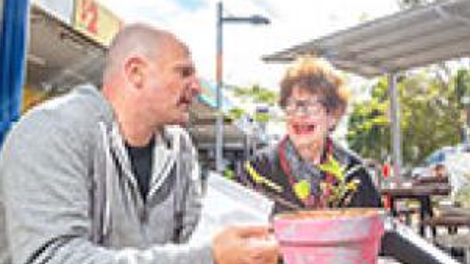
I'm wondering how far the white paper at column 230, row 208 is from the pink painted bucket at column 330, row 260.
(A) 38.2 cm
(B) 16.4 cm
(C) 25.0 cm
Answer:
A
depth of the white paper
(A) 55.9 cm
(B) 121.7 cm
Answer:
B
